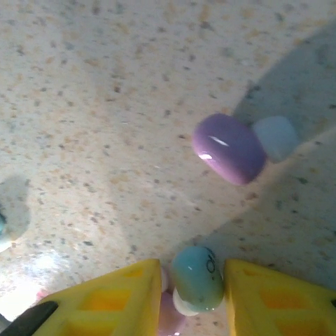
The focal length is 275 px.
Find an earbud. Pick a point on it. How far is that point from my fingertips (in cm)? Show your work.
Where the fingertips would meet: at (191, 272), depth ≈ 9.3 cm
Earbud: at (197, 278), depth ≈ 8.9 cm
Ahead = object depth − fingertip depth = 8.9 − 9.3 = -0.4 cm
Right of the fingertips ≈ 0.2 cm
Down from the fingertips ≈ 0.0 cm
Straight-line distance = √(ahead² + right² + down²) = √((-0.4)² + 0.2² + 0.0²) = 0.4 cm
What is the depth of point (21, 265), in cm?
16.1
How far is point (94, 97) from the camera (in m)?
0.103
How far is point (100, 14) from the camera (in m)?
0.093
